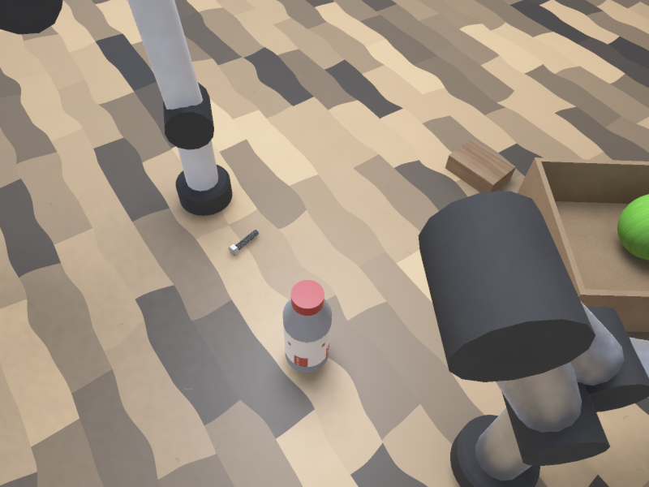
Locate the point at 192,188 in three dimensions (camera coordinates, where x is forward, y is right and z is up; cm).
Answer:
(64.1, -16.5, 6.9)

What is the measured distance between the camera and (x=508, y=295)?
7.39 inches

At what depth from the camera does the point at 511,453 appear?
39.8 centimetres

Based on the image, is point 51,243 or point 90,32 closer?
point 51,243

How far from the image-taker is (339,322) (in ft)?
1.89

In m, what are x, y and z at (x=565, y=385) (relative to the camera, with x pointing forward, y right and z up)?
(0.278, 0.131, -0.077)

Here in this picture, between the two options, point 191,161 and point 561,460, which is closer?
point 561,460

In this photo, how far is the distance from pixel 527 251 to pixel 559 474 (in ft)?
1.27

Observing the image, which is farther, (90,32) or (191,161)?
(90,32)

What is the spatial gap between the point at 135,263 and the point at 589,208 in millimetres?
594

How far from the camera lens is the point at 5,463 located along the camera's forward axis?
475mm

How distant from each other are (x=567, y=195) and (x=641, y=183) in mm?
90

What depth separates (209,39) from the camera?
2.974 ft

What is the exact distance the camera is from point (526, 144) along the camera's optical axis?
0.77 metres

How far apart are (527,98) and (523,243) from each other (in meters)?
0.72

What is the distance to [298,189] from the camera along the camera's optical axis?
69.6 centimetres

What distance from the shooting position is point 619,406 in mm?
388

